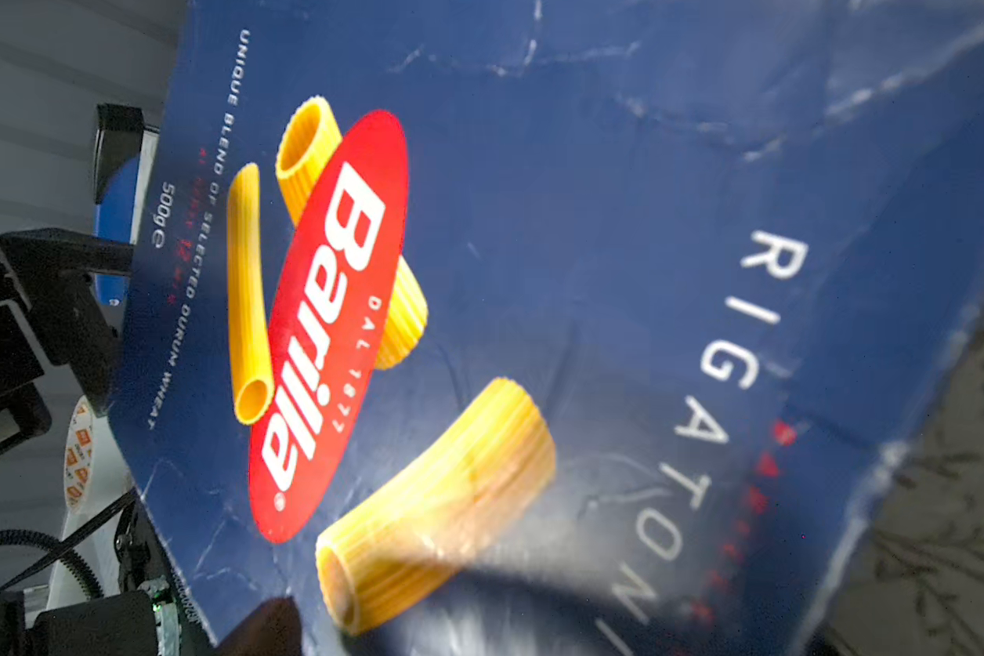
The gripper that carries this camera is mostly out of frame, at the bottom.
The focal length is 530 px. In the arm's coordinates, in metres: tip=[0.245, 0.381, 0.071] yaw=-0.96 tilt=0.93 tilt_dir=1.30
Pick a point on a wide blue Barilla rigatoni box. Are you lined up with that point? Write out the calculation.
Wide blue Barilla rigatoni box: at (610, 234)
Where the gripper would land if it went straight down: (516, 627)
Offset right in the picture ~ 0.033 m
Offset up in the picture ~ 0.056 m
Picture right, in the arm's axes = (cos(yaw), sin(yaw)) = (cos(-0.96), sin(-0.96)) = (0.574, -0.819)
Picture up, in the arm's axes = (-sin(yaw), cos(yaw)) = (0.819, 0.574)
Move = offset right * picture right + offset up * picture up = 0.033 * (0.574, -0.819) + 0.056 * (0.819, 0.574) = (0.065, 0.005) m
New position = tip + move = (0.245, 0.381) + (0.065, 0.005) = (0.310, 0.386) m
Length of the move = sqrt(0.065**2 + 0.005**2) = 0.065 m
Lined up (within 0.02 m)? 0.065 >= 0.02, so no
